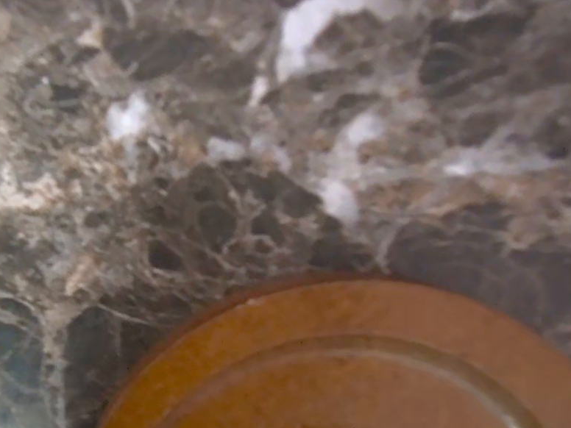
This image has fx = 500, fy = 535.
- Tell me how far into the scene the tabletop at (x=102, y=87) sits, measured from the camera.
- 9.6 centimetres
- Tell me how far into the scene the spot at (x=204, y=177) sits, measured from the camera.
- 10.2 centimetres
- Tell me how far into the scene the spot at (x=279, y=406) sits, measured from the camera.
- 9.7 centimetres
- Tell me how far into the scene the spot at (x=132, y=340) sits, measured from the camera.
- 9.9 centimetres
- Tell me how far into the scene the spot at (x=505, y=301) sits, measured from the camera.
- 11.6 centimetres
